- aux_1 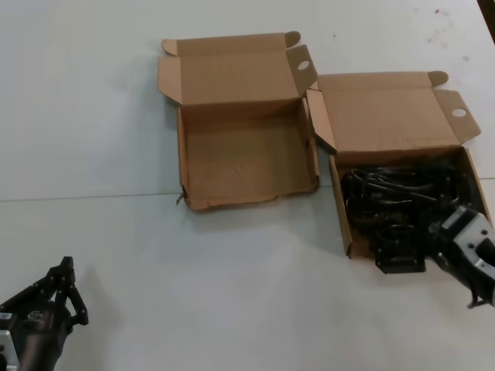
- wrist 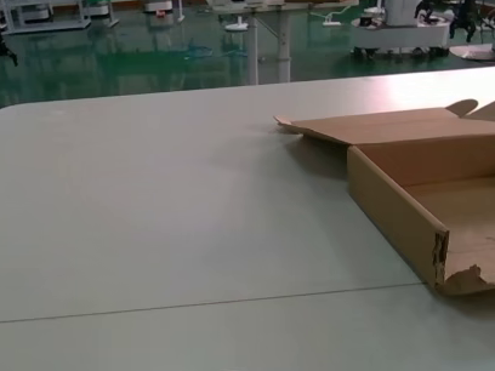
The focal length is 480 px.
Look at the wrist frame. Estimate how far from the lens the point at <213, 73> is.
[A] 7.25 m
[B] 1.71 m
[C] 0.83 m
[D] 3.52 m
[D]
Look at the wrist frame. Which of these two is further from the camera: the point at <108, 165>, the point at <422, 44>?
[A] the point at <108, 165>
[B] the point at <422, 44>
[B]
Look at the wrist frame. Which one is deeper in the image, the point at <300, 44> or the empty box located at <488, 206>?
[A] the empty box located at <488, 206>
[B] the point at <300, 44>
[B]
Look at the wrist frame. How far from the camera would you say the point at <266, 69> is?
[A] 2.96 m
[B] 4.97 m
[A]
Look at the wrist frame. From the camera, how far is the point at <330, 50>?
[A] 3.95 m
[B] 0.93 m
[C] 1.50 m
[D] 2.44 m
[A]
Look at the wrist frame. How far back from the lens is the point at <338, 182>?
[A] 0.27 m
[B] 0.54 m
[B]
